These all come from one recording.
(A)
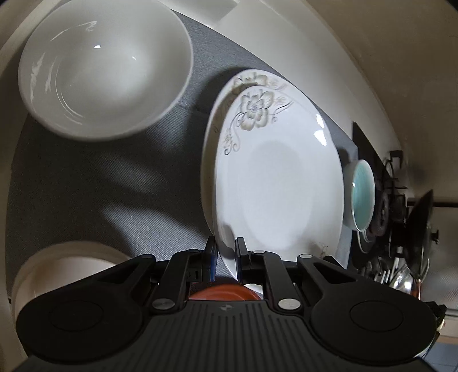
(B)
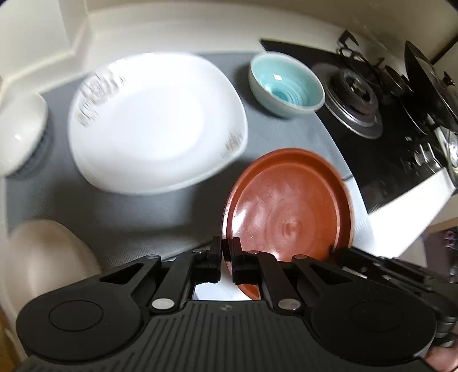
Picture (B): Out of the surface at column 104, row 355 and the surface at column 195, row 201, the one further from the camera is the surface at column 195, row 201.
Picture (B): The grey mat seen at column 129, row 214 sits 22 centimetres from the camera.
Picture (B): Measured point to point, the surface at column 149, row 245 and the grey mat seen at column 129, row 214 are 4 centimetres apart.
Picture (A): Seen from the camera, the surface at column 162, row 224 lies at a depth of 18 centimetres.
